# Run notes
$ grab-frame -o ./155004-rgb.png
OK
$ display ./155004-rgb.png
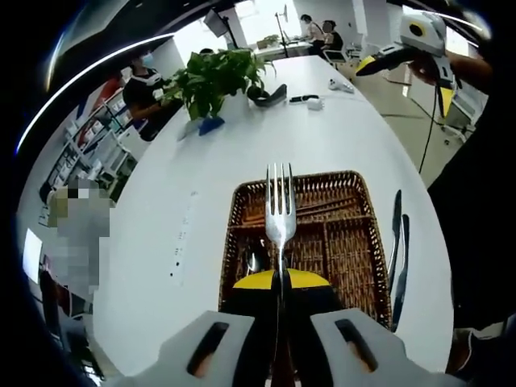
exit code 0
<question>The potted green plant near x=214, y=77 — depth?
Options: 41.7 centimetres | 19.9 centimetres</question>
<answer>41.7 centimetres</answer>
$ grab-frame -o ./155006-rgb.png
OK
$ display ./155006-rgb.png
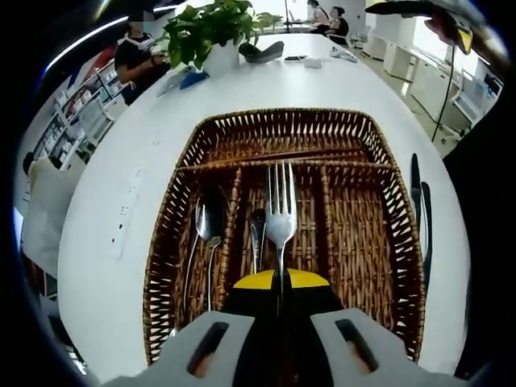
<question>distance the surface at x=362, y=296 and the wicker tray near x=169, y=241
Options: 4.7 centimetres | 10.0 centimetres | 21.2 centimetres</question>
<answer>21.2 centimetres</answer>
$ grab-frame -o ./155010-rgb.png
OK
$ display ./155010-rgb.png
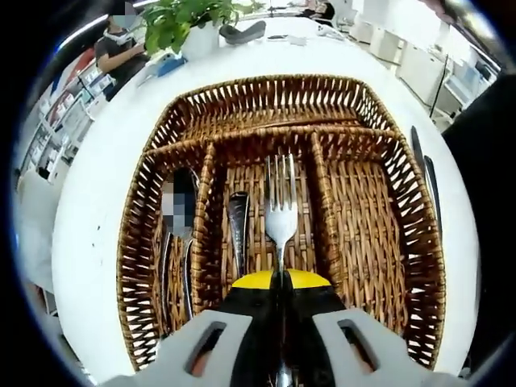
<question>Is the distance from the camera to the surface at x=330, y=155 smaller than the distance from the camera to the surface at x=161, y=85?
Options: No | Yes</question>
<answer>Yes</answer>
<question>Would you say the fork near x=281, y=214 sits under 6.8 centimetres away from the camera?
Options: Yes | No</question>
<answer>No</answer>
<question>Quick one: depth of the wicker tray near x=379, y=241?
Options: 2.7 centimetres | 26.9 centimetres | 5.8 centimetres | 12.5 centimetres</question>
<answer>12.5 centimetres</answer>
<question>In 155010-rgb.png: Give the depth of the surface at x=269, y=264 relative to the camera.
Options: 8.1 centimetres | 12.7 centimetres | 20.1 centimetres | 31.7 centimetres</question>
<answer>12.7 centimetres</answer>
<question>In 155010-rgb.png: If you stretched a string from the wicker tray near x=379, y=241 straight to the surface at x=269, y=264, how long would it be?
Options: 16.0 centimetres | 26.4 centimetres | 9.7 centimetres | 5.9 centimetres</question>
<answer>9.7 centimetres</answer>
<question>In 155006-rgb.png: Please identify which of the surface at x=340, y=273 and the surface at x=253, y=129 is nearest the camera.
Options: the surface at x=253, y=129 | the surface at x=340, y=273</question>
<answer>the surface at x=340, y=273</answer>
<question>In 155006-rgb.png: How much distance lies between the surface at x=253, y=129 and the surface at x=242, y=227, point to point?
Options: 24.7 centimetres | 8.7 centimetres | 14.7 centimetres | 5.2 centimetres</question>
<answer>14.7 centimetres</answer>
